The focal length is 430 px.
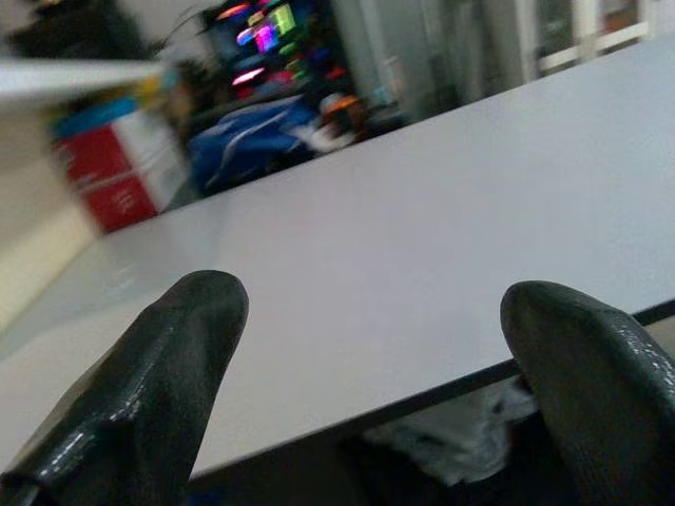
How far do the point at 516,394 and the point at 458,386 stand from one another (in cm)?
60.7

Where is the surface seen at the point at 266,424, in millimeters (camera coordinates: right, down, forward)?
(-49, 112, 281)

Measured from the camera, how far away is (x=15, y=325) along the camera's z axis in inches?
23.78

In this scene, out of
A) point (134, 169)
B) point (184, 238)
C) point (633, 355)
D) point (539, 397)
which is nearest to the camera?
point (633, 355)

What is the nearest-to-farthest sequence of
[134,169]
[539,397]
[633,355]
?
[633,355], [539,397], [134,169]

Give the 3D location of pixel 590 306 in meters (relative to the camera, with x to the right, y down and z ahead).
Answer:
(0.045, 0.009, 0.077)

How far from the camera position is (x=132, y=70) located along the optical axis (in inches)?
33.84

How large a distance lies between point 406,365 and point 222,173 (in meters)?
0.780

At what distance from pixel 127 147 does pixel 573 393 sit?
3.113 feet

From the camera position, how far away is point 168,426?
0.066 metres

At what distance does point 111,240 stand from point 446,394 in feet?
2.630

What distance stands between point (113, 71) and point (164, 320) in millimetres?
890

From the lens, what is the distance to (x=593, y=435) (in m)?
0.071

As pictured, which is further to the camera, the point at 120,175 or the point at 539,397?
the point at 120,175

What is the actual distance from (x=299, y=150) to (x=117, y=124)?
36.8cm

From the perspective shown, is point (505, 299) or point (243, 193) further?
point (243, 193)

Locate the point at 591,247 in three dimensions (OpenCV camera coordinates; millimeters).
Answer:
(203, -5, 347)

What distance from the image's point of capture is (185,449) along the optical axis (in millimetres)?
72

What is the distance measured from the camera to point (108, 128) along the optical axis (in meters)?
0.843

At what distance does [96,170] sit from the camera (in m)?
0.865

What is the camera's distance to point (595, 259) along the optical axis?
332 mm

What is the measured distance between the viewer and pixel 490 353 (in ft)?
0.900

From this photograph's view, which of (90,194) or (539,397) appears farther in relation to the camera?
(90,194)
